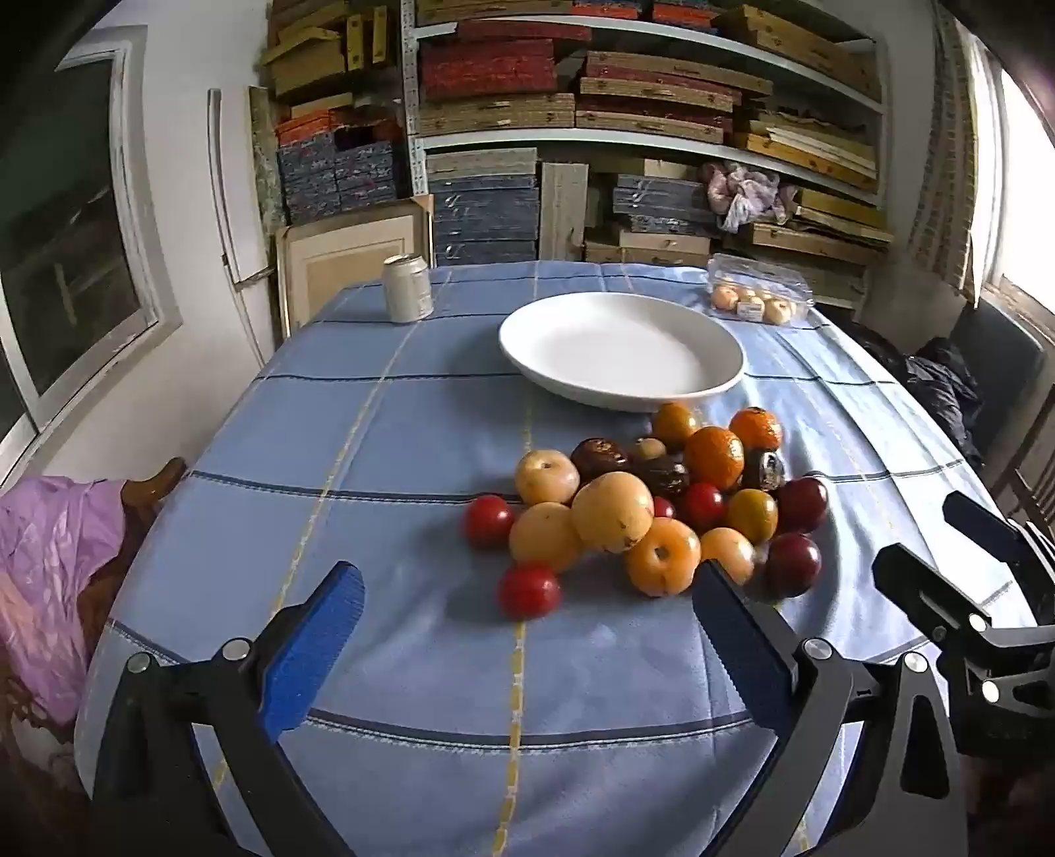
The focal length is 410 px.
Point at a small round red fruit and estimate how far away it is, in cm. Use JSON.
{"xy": [529, 591], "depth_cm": 19.9}
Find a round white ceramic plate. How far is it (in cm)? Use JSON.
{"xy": [602, 349], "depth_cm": 43.3}
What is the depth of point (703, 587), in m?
0.10
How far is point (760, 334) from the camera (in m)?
0.49
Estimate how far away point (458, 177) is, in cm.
118.5
